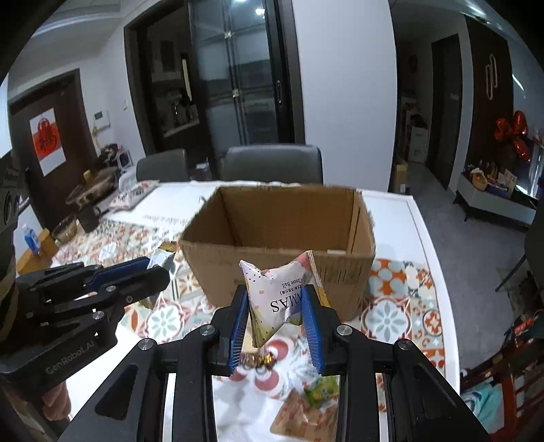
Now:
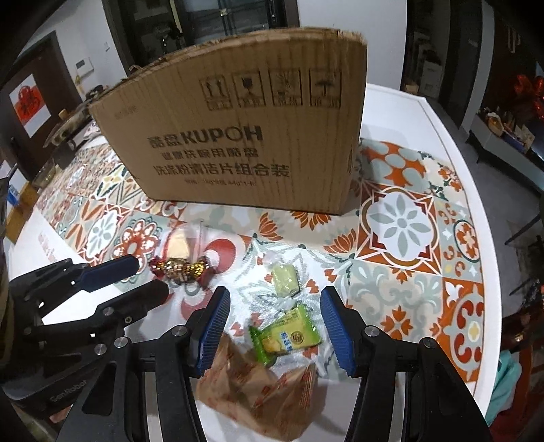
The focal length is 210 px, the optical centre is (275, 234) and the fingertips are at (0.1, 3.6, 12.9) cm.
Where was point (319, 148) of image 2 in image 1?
[343, 298]
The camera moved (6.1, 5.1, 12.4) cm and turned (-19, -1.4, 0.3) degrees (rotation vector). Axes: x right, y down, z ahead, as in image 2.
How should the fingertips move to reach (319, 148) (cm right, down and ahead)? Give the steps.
In image 1: (343, 298)
Lens distortion: too large to triangulate
Depth ~ 12.6 cm
Right of the camera ~ 2.8 cm
Down from the camera ~ -5.5 cm
From the fingertips = (right, down, depth) - fingertips = (2.8, -5.5, 12.6) - (0.1, 3.6, 12.9) = (2.7, -9.1, -0.3) cm
Is that point where the fingertips would close? no
